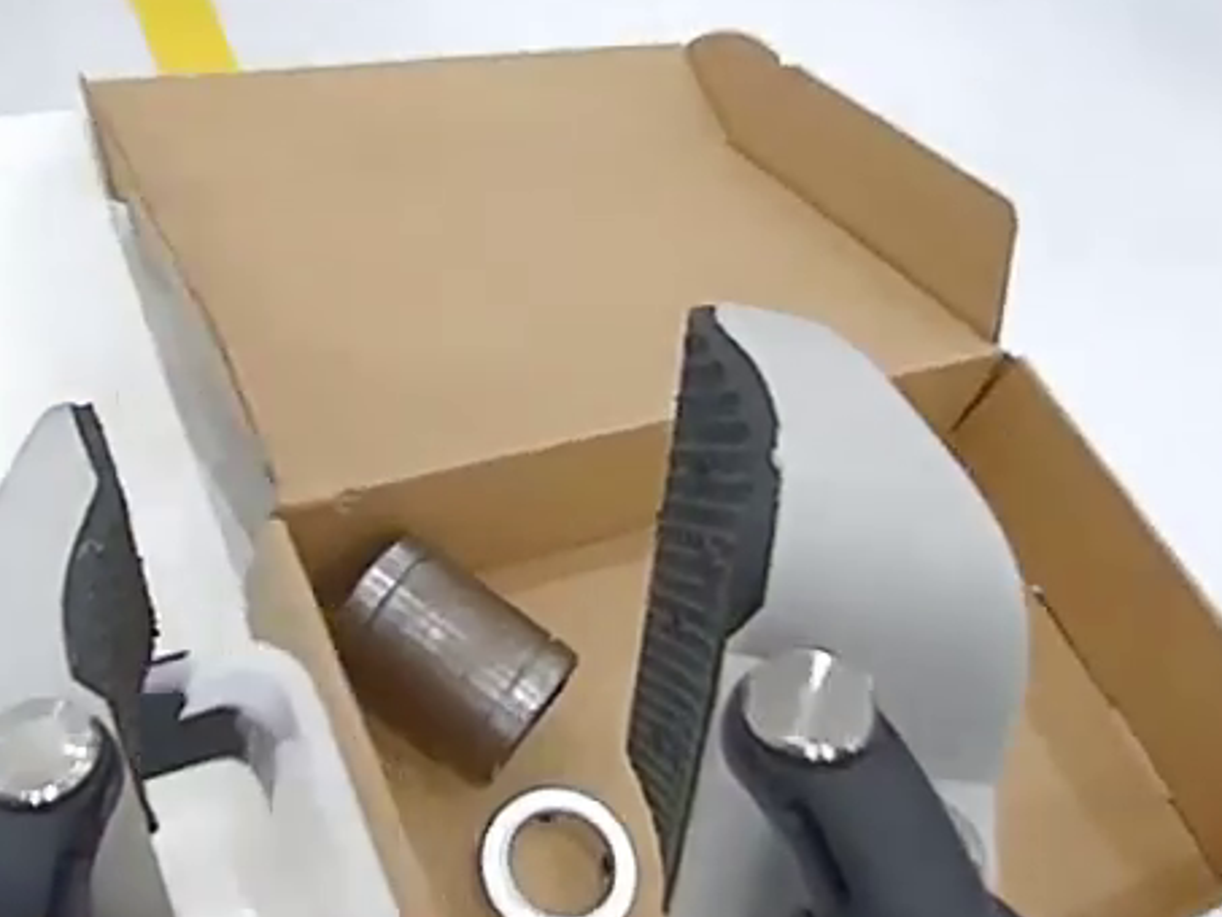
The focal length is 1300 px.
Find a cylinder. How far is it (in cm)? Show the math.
Location: (446, 659)
Edge pixels: (348, 589), (533, 725)
Span in the image = √((533 − 348)² + (725 − 589)²) = 230 px
Physical span ≈ 7.1 cm
Depth = focal length × physical span / span in the image = 1300 × 7.1 / 230 = 40.1 cm
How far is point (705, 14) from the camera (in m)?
1.856
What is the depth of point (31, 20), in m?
1.542
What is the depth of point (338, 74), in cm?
60.6
